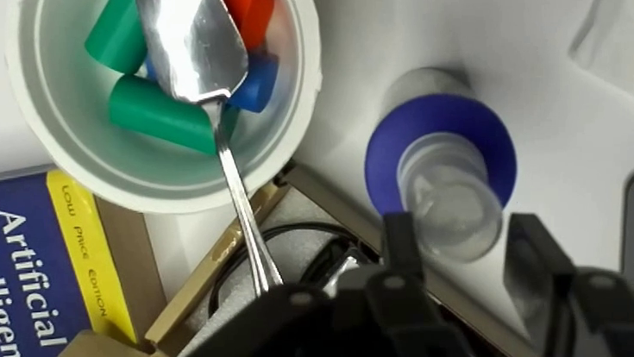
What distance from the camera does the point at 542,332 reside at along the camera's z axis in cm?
13.8

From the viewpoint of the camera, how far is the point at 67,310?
0.357 m

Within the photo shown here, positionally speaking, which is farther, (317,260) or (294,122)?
(317,260)

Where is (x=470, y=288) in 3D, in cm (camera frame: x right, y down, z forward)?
(8.8, 6.3, 35.7)

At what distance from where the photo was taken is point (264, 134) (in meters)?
0.321

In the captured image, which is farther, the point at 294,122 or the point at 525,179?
the point at 525,179

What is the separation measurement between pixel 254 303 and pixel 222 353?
0.017 meters

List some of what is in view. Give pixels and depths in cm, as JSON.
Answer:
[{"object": "white bowl", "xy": [49, 57], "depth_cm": 32.3}, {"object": "metal cake server", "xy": [194, 46], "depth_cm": 29.9}]

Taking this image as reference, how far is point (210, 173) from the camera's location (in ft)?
1.051

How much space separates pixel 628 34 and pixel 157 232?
282 millimetres

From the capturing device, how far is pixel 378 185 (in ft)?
0.701

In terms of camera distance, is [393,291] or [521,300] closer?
[393,291]

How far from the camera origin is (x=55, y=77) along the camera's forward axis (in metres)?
0.325

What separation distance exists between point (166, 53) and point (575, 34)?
8.05 inches

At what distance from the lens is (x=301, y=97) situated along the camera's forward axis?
0.292m

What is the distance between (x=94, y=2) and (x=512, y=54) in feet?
0.719

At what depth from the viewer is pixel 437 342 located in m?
0.099

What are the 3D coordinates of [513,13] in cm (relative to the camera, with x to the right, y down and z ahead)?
(10.2, -8.5, 32.4)
